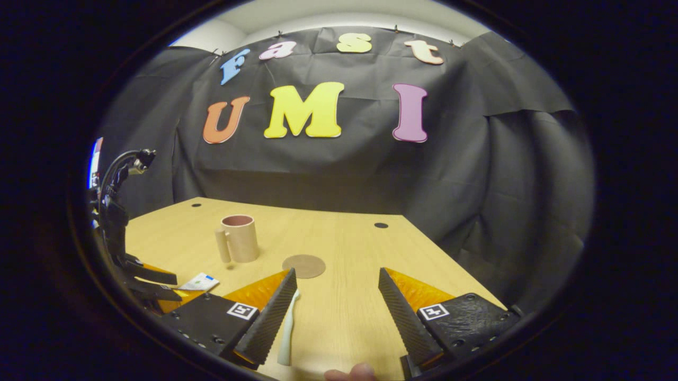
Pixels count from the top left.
How far away from the viewer does the surface at (280, 138) sit (inches)? Roughly is fine. Tell me briefly.
The depth is 29 inches.
Identify the one closer to the camera: the surface at (374, 275) or the surface at (268, 244). Tell me briefly.
Closer: the surface at (374, 275)
please estimate depth for the surface at (388, 216)
Report lengths in inches. Roughly is fine. Tell me briefly.
Its depth is about 29 inches.
How far is the surface at (374, 220) from where the picture was taken (inches)? Roughly is fine. Tell me briefly.
About 26 inches from the camera.
Need depth of the surface at (437, 225) from the camera. Report lengths in inches. Roughly is fine. Tell me briefly.
Roughly 27 inches from the viewpoint.
How far is the surface at (425, 252) from where the picture was taken (inches)? Roughly is fine. Tell me briefly.
It's about 16 inches away.
How far is the surface at (280, 138) from the surface at (425, 252) (inches)? Roughly is fine. Tell me briefly.
Straight line: 31 inches.
